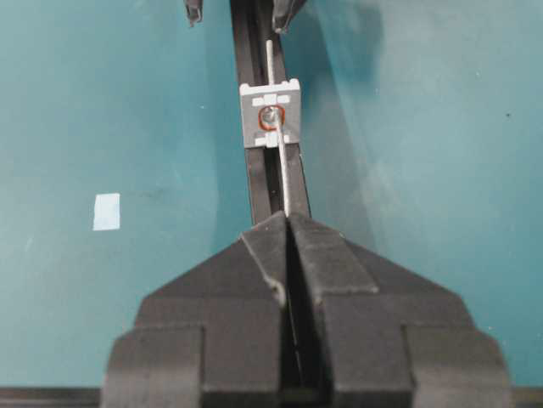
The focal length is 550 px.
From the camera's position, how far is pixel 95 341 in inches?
7.79

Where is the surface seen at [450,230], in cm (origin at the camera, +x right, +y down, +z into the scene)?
(7.2, 0.7, 21.9)

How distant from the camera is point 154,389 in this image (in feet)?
0.215

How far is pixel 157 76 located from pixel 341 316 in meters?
0.219

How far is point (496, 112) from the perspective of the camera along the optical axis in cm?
25.2

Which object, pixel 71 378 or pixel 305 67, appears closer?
pixel 71 378

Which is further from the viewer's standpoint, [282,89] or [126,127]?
[126,127]

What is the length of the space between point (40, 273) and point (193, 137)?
0.087 metres

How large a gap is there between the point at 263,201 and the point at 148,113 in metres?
0.099

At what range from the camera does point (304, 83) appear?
0.872ft

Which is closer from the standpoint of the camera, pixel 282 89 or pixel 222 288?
pixel 222 288

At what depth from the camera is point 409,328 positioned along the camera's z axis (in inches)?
2.98

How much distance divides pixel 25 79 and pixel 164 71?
0.069m

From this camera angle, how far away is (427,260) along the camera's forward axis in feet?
0.695

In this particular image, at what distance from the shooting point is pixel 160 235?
0.725 feet

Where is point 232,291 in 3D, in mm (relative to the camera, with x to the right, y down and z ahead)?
(-6, 12, 84)

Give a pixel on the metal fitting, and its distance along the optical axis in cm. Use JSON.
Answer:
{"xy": [270, 111], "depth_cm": 18.2}

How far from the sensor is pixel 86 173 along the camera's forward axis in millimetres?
239

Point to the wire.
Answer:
[284, 174]
